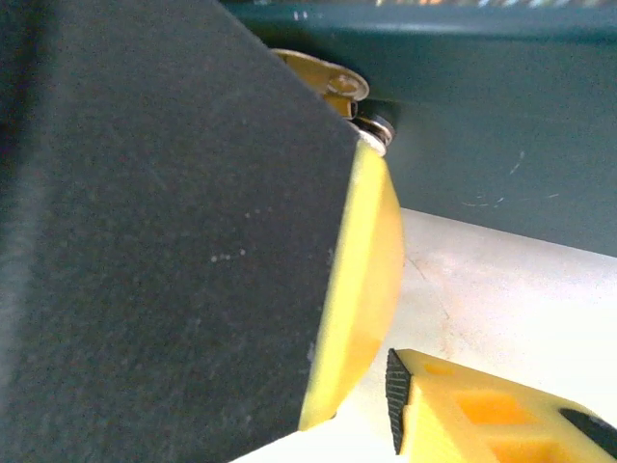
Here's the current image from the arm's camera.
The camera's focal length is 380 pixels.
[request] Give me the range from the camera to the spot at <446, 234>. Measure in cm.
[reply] Its depth is about 11.6 cm.
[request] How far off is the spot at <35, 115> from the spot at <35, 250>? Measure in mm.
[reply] The distance is about 11 mm.
